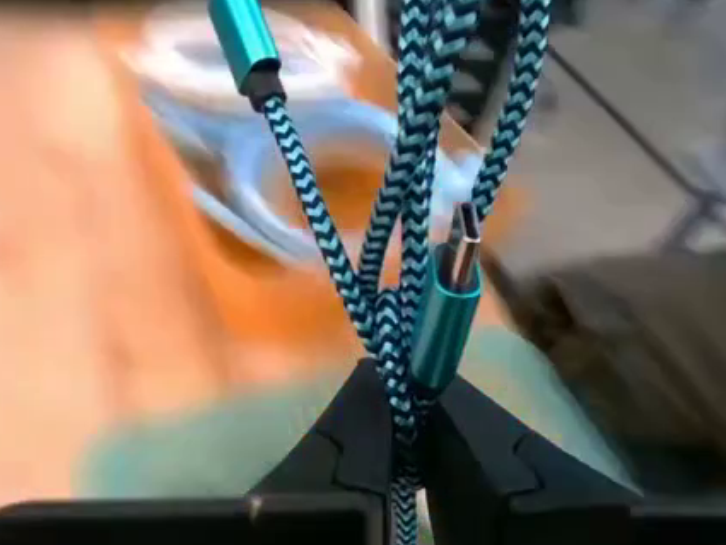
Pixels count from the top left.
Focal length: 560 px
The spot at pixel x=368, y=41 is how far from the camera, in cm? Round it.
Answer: 43 centimeters.
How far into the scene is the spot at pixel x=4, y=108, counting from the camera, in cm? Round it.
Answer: 39 centimeters.
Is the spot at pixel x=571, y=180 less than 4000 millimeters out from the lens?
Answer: Yes.
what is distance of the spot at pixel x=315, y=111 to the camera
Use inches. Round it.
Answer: 14 inches.
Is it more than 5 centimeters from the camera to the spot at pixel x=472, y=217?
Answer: Yes.
